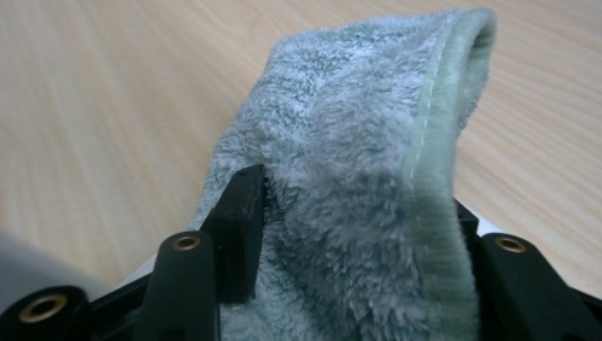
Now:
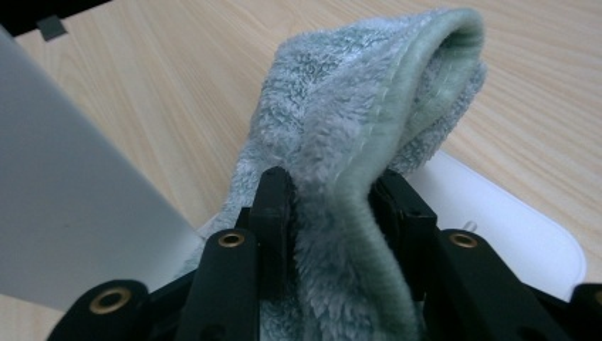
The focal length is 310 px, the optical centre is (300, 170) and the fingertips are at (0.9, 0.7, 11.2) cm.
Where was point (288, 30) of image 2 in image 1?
[249, 28]
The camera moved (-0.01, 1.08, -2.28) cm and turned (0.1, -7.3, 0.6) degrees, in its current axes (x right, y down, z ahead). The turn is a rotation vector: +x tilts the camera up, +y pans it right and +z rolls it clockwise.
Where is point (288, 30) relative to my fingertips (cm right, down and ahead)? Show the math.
In image 1: (249, 28)
Lens distortion: small
With the camera's turn undone = (249, 28) rotated by (-0.1, 7.3, -0.6) degrees = (288, 31)
Disparity in y = 31 − 30 = 1 px, too small to triangulate
Depth by eye ≈ 24.9 cm
Right of the camera = (x − centre x) × depth ÷ focal length = (288 − 300) × 24.9 ÷ 310 = -1.0 cm
Down from the camera = (y − centre y) × depth ÷ focal length = (30 − 170) × 24.9 ÷ 310 = -11.2 cm
Offset = (right, down, depth) − fingertips = (-1.0, -11.2, 24.9) − (0.9, 0.7, 11.2) = (-1.9, -11.9, 13.7) cm
If I closed now, would that point be between the fingertips? no
